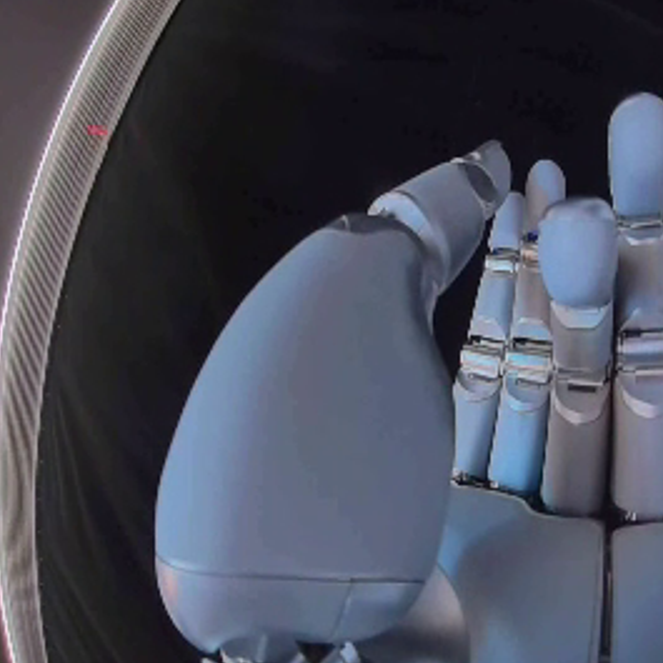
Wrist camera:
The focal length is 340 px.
### What's the z-distance of point x=196, y=101 from the camera?
Maybe 32.9 inches.

### What depth does the camera see point x=131, y=369 at?
The camera is 33.6 inches from point x=131, y=369.

### What depth does the camera see point x=258, y=73 at?
Looks like 29.3 inches.

